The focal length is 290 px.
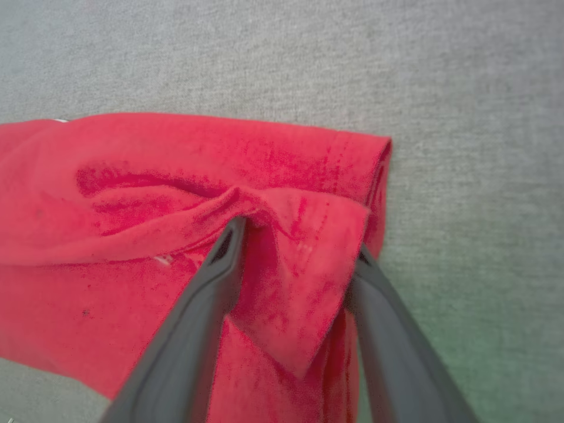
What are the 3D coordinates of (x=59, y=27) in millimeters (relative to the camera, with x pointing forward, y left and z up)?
(210, 167, 138)

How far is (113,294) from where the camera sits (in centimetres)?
13.3

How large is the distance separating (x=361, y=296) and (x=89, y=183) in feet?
0.422

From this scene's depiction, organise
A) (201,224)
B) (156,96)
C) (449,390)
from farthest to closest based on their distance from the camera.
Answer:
(156,96), (201,224), (449,390)

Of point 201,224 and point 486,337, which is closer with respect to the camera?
point 486,337

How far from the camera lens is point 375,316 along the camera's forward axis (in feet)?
0.237

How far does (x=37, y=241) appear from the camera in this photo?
0.149 m

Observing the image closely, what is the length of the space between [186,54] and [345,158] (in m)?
0.107

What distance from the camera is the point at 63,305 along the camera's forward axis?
14.2 cm

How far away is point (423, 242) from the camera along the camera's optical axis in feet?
0.315

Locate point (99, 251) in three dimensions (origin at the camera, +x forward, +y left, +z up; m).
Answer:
(0.133, 0.084, -0.018)

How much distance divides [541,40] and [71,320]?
0.229m

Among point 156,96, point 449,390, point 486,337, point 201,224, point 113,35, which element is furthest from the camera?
point 113,35

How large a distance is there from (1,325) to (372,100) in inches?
8.82

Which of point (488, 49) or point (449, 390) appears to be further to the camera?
point (488, 49)

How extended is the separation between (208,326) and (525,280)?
93 mm

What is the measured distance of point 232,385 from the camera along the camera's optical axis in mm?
108

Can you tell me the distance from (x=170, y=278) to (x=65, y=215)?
69 mm

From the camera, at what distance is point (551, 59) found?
0.304 feet

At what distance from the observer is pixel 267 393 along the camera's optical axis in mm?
104

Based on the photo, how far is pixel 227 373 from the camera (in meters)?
0.109

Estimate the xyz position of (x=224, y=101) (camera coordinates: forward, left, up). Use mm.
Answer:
(134, 27, 51)

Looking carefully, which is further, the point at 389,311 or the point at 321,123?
the point at 321,123
